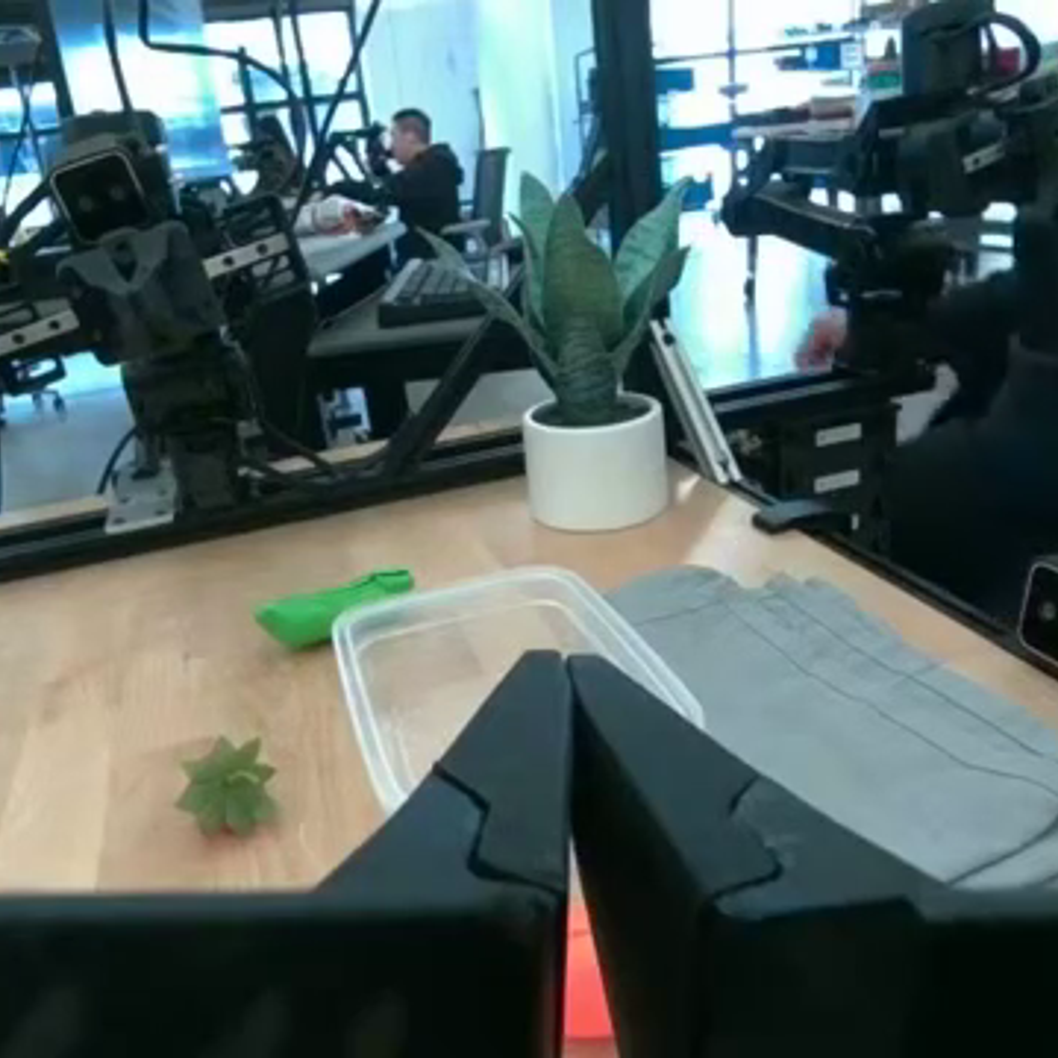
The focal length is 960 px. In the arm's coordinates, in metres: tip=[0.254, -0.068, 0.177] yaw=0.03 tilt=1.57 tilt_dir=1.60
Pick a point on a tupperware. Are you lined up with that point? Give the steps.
Tupperware: at (451, 662)
Spot straight below the gripper: below the image
Error right in the image ~ -0.047 m
Error up in the image ~ 0.332 m
Image right, in the arm's axes = (cos(yaw), sin(yaw)) = (cos(0.03), sin(0.03)) = (1.000, 0.030)
Image up, in the arm's axes = (-sin(yaw), cos(yaw)) = (-0.030, 1.000)
Move = error right * image right + error up * image up = -0.047 * (1.000, 0.030) + 0.332 * (-0.030, 1.000) = (-0.057, 0.331) m
Goal = tip + move = (0.254, -0.068) + (-0.057, 0.331) = (0.197, 0.263) m
Distance to move = sqrt((-0.057)**2 + 0.331**2) = 0.336 m
Lined up (within 0.02 m)? 0.336 >= 0.02, so no
